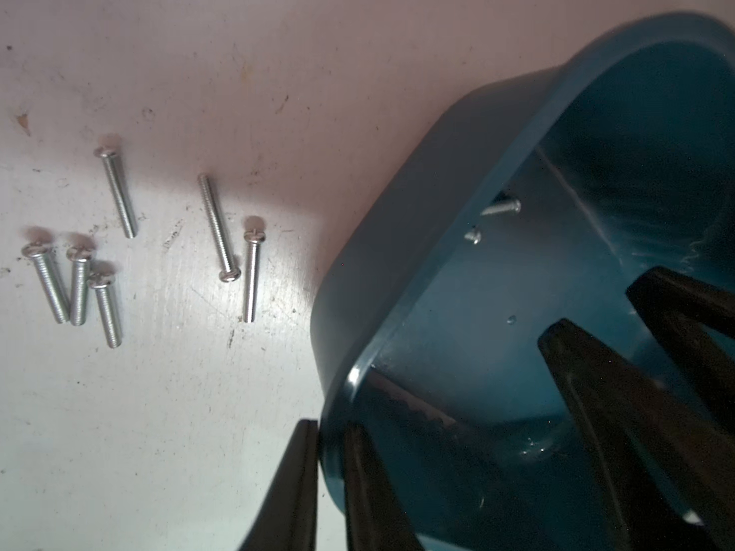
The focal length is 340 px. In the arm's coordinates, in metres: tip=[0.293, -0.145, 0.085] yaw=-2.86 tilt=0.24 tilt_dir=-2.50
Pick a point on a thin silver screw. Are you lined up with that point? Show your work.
Thin silver screw: at (36, 252)
Going straight down, the gripper lands at: (328, 440)
Offset right in the picture ≈ -0.095 m
Offset up in the picture ≈ 0.036 m
Picture right, in the arm's axes = (cos(yaw), sin(yaw)) = (cos(-2.86), sin(-2.86)) = (-0.961, -0.278)
Picture up, in the arm's axes = (-sin(yaw), cos(yaw)) = (0.278, -0.961)
Move = offset right · picture right + offset up · picture up = -0.095 · (-0.961, -0.278) + 0.036 · (0.278, -0.961) = (0.101, -0.008) m
Target = tip + move = (0.293, -0.145) + (0.101, -0.008) = (0.394, -0.153) m
Length of the move = √(0.101² + (-0.008)²) = 0.101 m
Lined up (within 0.02 m)? 0.101 ≥ 0.02, so no
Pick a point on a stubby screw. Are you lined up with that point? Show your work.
Stubby screw: at (99, 282)
Going straight down, the gripper lands at: (328, 440)
Offset right in the picture ≈ -0.078 m
Offset up in the picture ≈ 0.022 m
Picture right, in the arm's axes = (cos(yaw), sin(yaw)) = (cos(-2.86), sin(-2.86)) = (-0.961, -0.278)
Picture up, in the arm's axes = (-sin(yaw), cos(yaw)) = (0.278, -0.961)
Move = offset right · picture right + offset up · picture up = -0.078 · (-0.961, -0.278) + 0.022 · (0.278, -0.961) = (0.081, 0.001) m
Target = tip + move = (0.293, -0.145) + (0.081, 0.001) = (0.374, -0.144) m
Length of the move = √(0.081² + 0.001²) = 0.081 m
Lined up (within 0.02 m)? 0.081 ≥ 0.02, so no
